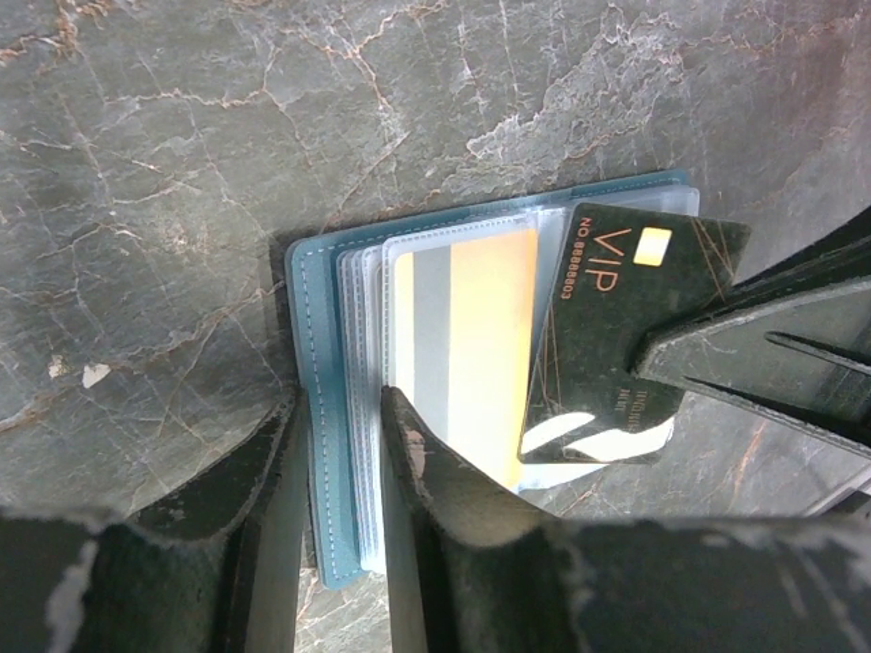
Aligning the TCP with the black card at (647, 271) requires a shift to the right.
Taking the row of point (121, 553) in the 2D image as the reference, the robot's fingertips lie above it.
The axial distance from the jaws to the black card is 0.042 metres.
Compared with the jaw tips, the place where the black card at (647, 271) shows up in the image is higher.
